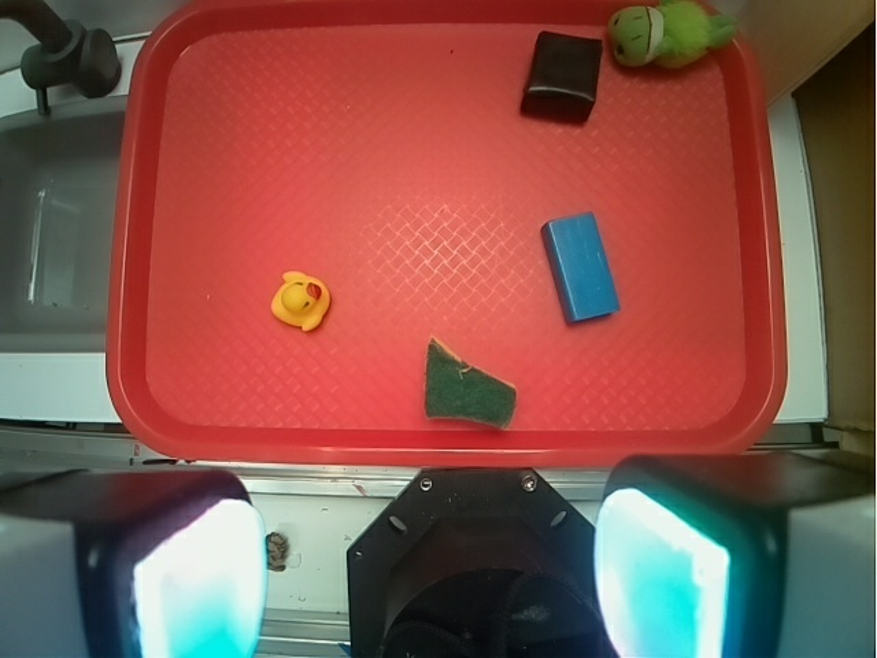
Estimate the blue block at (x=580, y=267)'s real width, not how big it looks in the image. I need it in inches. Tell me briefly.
In reality, the blue block at (x=580, y=267) is 1.2in wide.
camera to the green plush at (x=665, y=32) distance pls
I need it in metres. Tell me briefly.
The green plush at (x=665, y=32) is at a depth of 0.252m.
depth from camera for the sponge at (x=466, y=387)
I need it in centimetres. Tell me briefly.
From the lens, the sponge at (x=466, y=387) is about 24.1cm away.
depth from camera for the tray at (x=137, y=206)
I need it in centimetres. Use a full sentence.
Relative to the camera, the tray at (x=137, y=206) sits at a depth of 27.6cm.
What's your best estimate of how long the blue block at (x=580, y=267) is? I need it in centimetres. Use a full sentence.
At full length, the blue block at (x=580, y=267) measures close to 6.0cm.
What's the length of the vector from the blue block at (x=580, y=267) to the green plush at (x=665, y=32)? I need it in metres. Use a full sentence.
The actual distance between the blue block at (x=580, y=267) and the green plush at (x=665, y=32) is close to 0.153m.
